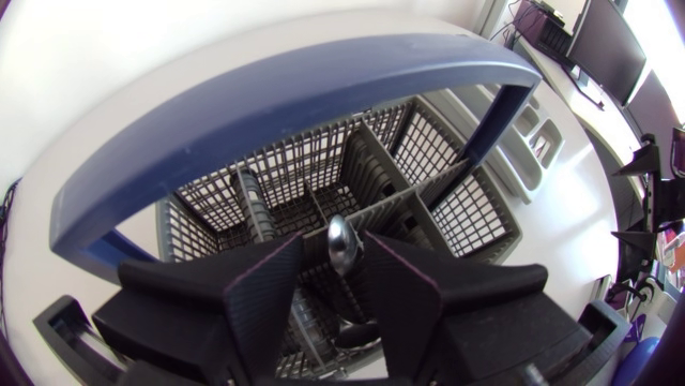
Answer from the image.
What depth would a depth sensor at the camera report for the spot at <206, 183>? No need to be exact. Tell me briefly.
Looks like 16 cm.
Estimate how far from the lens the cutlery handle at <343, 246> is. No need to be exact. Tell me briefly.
12 cm, roughly.
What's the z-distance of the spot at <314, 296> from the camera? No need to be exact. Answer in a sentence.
I'd say 20 cm.
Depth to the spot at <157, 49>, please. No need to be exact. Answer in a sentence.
It's about 37 cm away.
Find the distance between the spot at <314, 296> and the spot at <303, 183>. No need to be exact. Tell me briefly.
Approximately 10 cm.
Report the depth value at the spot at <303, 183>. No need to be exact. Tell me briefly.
Close to 22 cm.
